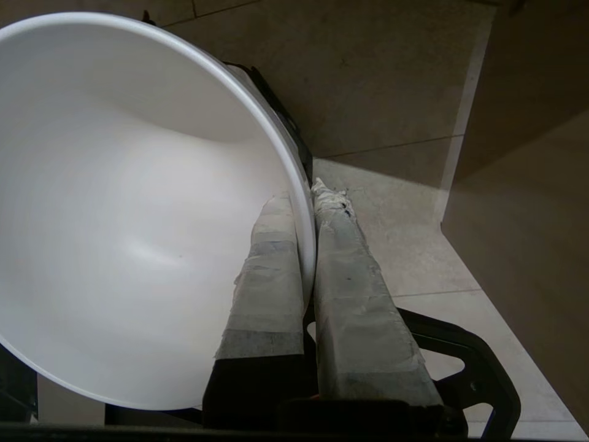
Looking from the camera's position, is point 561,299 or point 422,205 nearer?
point 561,299

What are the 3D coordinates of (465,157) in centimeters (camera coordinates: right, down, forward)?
(30.1, -11.3, 71.9)

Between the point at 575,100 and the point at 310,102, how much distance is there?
512 mm

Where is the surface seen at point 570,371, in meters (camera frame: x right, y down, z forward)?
(0.217, 0.118, 0.321)

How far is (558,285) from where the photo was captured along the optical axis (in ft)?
1.178

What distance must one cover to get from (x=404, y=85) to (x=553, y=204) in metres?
0.470

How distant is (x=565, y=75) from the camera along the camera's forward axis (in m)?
0.413

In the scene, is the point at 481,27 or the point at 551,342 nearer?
the point at 551,342

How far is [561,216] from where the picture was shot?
374 millimetres

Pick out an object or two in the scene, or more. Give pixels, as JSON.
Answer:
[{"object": "dish", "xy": [92, 215]}]

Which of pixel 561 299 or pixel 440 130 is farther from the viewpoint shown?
pixel 440 130

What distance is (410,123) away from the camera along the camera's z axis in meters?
0.803

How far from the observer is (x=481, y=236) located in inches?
22.46

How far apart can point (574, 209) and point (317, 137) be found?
21.61 inches

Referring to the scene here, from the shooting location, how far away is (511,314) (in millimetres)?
440

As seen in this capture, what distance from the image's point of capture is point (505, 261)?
0.478 m

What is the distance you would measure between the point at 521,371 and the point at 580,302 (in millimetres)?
698

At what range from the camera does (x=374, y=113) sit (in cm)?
80.8
